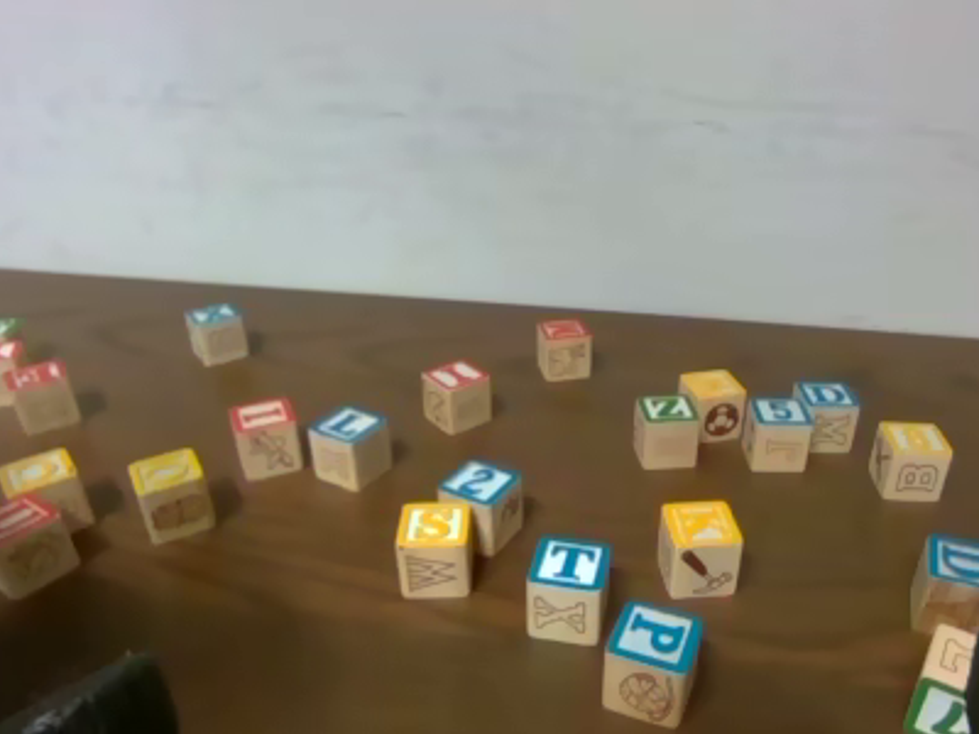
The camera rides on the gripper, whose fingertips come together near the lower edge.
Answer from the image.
the paler cube at pixel (566, 578) distance from fingertips	22.0 cm
the yellow block at pixel (703, 527) distance from fingertips	25.9 cm
